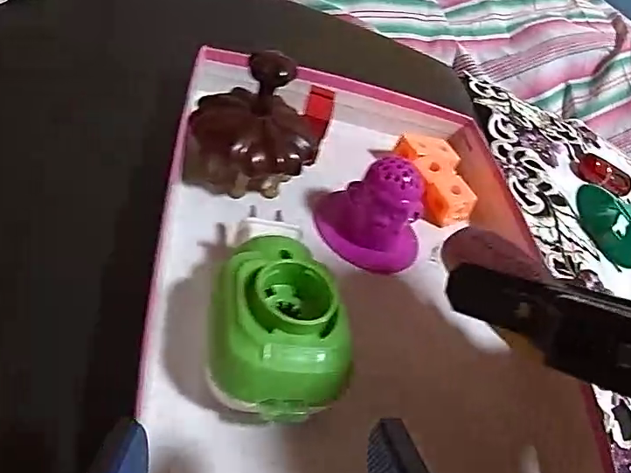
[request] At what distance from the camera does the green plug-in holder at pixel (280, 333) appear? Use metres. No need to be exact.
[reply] The depth is 0.17 m.
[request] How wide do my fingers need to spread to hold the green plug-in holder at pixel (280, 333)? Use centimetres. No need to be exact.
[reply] I'd put it at 5 cm.
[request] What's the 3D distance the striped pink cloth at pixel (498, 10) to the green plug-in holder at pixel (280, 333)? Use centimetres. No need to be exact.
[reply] 75 cm or so.
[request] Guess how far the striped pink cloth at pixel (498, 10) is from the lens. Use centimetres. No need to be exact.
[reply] About 67 cm from the camera.
